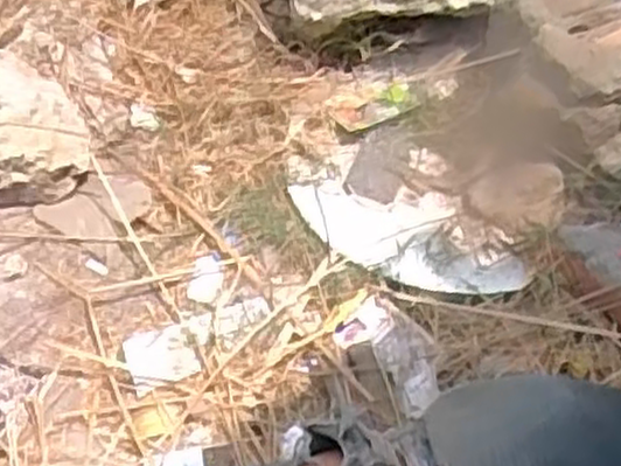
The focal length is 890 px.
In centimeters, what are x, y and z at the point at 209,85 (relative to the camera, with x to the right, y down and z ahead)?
(-12.7, -18.5, 111.1)

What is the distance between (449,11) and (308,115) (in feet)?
0.662

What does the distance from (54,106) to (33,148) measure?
7.8cm

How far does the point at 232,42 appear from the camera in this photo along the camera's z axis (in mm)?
1154

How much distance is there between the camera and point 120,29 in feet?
3.821

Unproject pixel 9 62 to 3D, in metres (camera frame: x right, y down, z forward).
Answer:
(-0.367, -0.208, 1.069)

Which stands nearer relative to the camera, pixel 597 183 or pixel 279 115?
pixel 597 183

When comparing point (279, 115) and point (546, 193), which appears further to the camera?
point (279, 115)

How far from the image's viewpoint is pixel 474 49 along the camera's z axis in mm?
1068

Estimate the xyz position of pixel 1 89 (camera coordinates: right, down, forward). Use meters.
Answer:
(-0.355, -0.165, 1.006)

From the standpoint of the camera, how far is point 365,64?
110.1 centimetres

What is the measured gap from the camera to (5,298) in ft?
3.065

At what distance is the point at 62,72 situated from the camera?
109.6 centimetres

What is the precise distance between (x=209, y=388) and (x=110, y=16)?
0.567m

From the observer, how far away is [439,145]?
1.015 m

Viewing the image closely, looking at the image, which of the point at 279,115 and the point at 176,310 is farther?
the point at 279,115

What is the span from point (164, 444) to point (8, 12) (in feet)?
2.225

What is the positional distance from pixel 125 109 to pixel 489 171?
0.445 m

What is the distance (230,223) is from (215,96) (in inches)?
7.41

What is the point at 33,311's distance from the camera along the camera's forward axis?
92.5 centimetres

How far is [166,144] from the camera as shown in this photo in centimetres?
105.7
